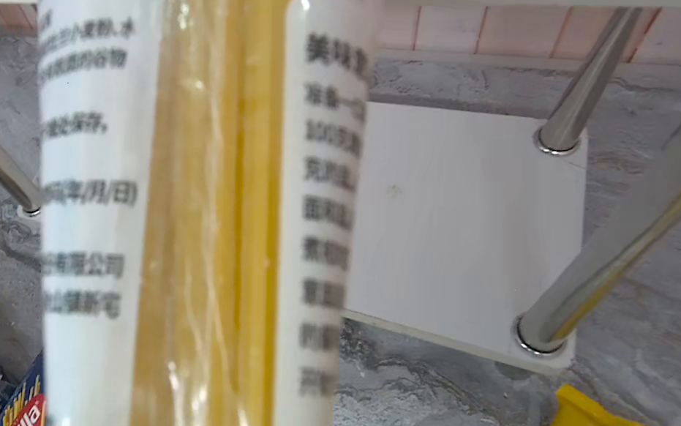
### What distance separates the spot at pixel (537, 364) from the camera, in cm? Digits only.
40.1

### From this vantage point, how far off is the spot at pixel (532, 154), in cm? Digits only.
47.8

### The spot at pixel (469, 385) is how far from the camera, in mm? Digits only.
453

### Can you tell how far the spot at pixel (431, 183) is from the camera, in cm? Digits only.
46.6

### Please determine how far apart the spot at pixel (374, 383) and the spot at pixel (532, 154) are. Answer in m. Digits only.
0.219

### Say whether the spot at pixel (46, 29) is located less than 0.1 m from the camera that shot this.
Yes

